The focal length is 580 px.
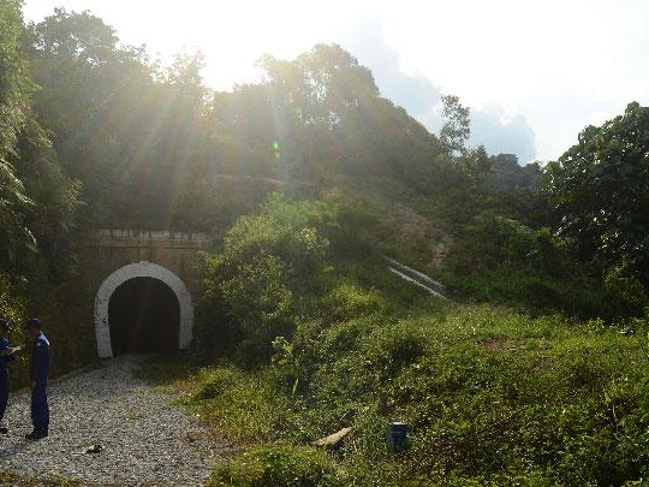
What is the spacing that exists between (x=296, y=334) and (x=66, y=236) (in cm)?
883

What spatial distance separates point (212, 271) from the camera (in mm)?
18826

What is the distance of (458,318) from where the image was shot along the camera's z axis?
13.1 meters

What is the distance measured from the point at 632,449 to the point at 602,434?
1.24 feet

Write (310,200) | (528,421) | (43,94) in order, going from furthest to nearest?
(310,200)
(43,94)
(528,421)

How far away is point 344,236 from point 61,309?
390 inches

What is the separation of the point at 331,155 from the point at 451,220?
11566 millimetres

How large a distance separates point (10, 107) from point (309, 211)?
34.6 ft

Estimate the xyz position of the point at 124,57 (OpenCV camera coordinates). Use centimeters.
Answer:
(-884, -823, 2507)

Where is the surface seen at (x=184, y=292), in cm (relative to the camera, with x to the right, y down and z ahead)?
(-499, 175, 2030)

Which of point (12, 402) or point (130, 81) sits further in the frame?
point (130, 81)

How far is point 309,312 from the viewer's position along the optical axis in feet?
48.4

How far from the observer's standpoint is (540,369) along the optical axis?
8.10m

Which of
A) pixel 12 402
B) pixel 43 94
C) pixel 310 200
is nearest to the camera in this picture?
pixel 12 402

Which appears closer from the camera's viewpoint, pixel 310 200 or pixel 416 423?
pixel 416 423

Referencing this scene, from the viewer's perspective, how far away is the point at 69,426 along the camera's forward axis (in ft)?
31.0

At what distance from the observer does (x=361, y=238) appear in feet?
71.2

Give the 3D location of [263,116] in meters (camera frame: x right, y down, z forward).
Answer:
(-4.20, -8.77, 39.58)

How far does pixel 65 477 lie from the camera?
258 inches

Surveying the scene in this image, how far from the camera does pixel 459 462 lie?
643 cm

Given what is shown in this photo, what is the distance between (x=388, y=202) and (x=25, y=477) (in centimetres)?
2719

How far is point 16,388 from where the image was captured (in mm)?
12366
